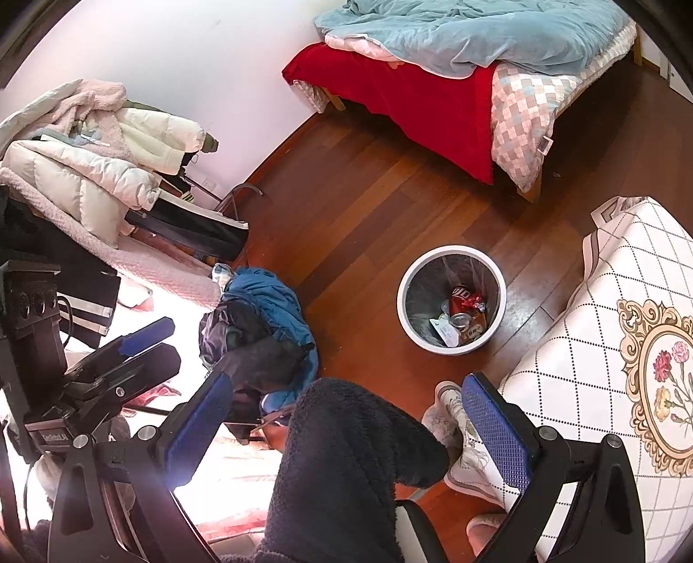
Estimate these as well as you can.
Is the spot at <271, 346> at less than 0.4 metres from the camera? no
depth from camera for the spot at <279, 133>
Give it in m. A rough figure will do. 1.65 metres
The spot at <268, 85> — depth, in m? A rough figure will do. 1.36 metres
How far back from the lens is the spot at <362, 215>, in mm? 1151 millimetres
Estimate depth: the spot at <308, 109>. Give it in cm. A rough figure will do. 162 centimetres
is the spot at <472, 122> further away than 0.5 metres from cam yes
